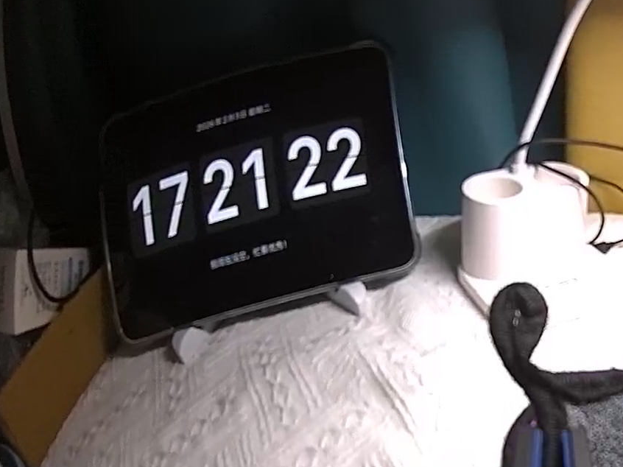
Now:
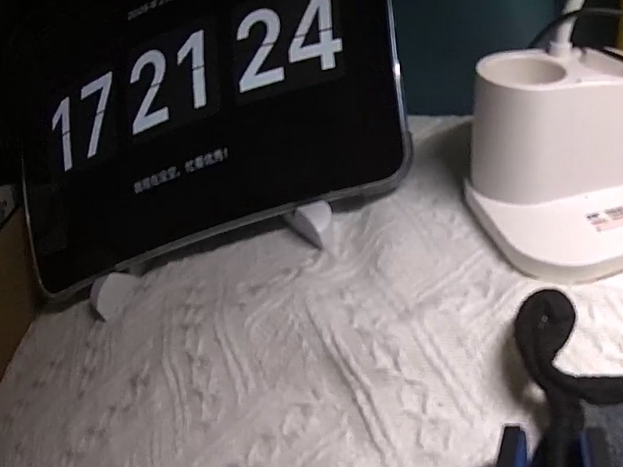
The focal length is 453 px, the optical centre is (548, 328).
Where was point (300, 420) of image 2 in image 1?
[356, 420]
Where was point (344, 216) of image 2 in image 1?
[372, 292]
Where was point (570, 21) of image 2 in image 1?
[524, 149]
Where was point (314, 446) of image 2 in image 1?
[367, 434]
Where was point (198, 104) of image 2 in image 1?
[261, 206]
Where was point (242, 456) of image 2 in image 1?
[316, 443]
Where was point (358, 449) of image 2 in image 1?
[399, 434]
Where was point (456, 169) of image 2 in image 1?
[451, 259]
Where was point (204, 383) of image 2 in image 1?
[283, 400]
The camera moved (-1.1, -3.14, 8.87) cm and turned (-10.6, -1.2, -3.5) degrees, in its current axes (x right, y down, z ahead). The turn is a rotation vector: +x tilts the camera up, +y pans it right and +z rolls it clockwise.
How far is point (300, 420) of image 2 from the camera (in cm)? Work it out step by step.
Match in image 1: (356, 420)
Lens distortion: too large to triangulate
Estimated depth ≈ 13.7 cm
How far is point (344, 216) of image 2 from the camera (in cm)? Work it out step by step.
Match in image 1: (372, 292)
Lens distortion: too large to triangulate
Estimated depth ≈ 20.9 cm
